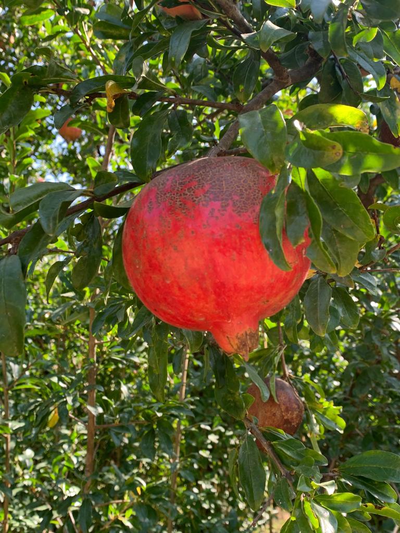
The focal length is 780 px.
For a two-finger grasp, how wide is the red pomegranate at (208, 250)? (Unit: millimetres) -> approximately 111 mm
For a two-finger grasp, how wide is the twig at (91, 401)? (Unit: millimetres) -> approximately 8 mm
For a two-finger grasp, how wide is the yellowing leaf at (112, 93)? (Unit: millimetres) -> approximately 13 mm
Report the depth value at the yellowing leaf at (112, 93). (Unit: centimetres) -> approximately 51.4 cm
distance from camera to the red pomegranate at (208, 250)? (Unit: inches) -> approximately 17.0 in
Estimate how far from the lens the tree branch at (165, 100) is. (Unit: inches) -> approximately 22.2 in
